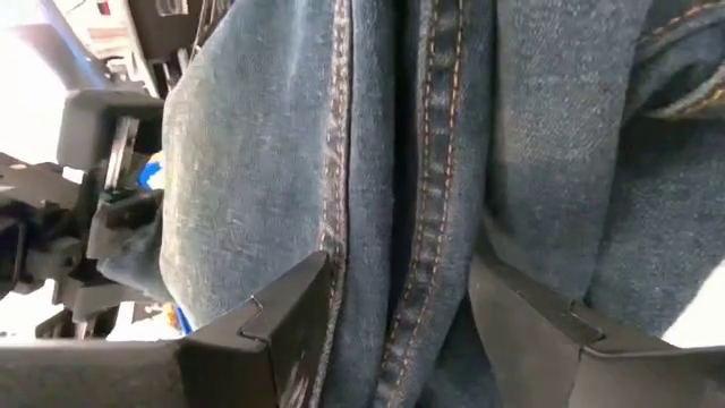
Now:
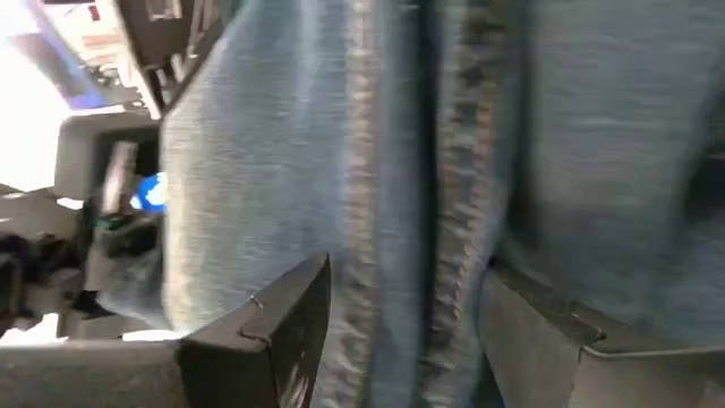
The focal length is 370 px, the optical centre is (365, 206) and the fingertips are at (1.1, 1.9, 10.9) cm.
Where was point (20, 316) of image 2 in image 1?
[21, 280]
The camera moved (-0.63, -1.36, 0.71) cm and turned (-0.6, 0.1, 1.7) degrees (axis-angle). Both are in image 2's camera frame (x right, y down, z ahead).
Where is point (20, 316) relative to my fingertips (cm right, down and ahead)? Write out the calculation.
In image 1: (21, 280)
Lens distortion: small
Without the rotation = (21, 280) rotated by (0.6, -0.1, -1.7) degrees = (23, 286)
Parallax in y = 286 - 316 = -30 px
Pixels from centre = 286 - 206 = 80 px
Depth = (focal length × move down - pixels from centre × move ahead) / parallax = (370 × (-1.36) - 80 × 0.71) / (-30) = (-503.2 - 56.8) / (-30) = -560 / (-30) = 18.7 cm
Right of the camera ≈ -17.7 cm
Down from the camera ≈ 5.7 cm
Offset = (right, down, depth) - fingertips = (-17.7, 5.7, 18.7) - (1.1, 1.9, 10.9) = (-18.8, 3.8, 7.8) cm
Between the fingers? no
